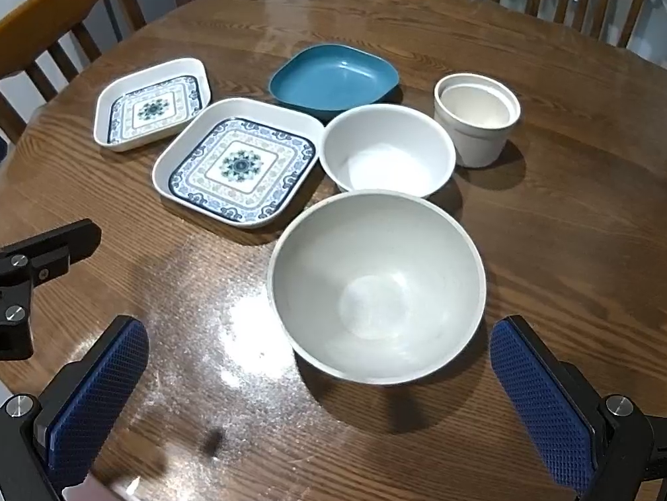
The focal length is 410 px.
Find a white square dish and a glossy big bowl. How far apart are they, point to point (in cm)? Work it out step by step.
White square dish: pixel (241, 161), depth ≈ 39.6 cm
Glossy big bowl: pixel (377, 280), depth ≈ 30.3 cm
Gap across the image ≈ 15.6 cm
Depth gap = 39.6 - 30.3 = 9.3 cm
Distance = √(gap across the image² + depth gap²) = √(15.6² + 9.3²) = 18.2 cm
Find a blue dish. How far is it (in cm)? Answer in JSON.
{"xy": [325, 80], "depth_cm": 47.3}
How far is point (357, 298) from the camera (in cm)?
29.6
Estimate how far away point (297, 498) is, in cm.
21.2
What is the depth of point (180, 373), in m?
0.268
